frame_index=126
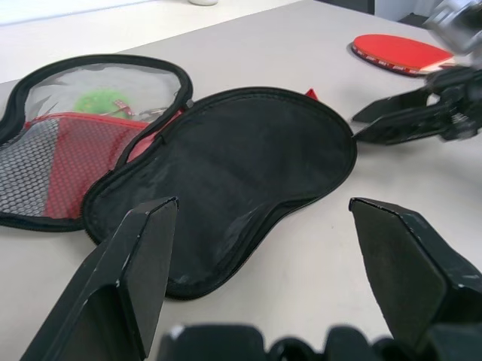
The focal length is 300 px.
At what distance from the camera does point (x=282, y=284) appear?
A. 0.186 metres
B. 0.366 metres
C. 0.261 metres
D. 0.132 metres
A

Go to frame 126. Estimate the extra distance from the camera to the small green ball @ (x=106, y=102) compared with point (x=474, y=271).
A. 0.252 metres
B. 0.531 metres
A

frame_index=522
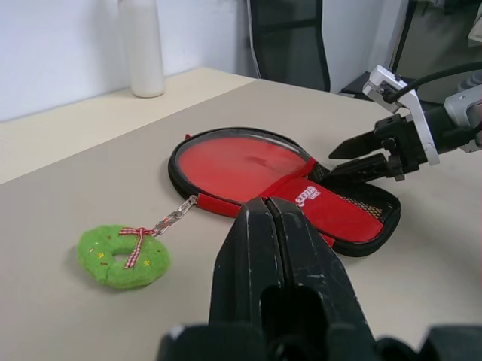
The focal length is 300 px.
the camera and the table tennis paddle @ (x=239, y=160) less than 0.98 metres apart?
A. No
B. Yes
B

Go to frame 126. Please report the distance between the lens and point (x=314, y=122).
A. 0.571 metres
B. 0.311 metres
B

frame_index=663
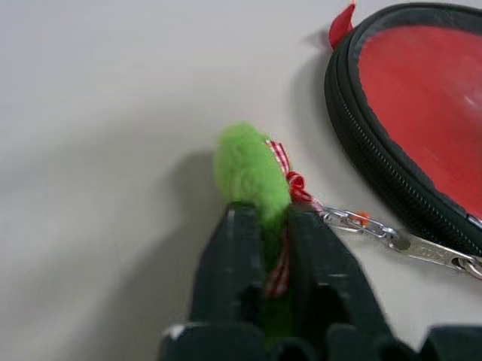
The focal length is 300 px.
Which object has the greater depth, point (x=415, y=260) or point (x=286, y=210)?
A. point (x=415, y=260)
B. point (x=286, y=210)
A

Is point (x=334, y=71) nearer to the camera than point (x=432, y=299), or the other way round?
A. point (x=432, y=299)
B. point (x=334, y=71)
A

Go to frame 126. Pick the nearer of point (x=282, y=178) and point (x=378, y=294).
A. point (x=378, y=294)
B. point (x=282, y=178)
A

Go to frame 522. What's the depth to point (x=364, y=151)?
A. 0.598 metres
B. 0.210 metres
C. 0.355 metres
C

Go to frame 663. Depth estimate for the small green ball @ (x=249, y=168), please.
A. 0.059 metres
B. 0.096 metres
B

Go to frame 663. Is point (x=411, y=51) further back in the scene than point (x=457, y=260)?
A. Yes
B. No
A

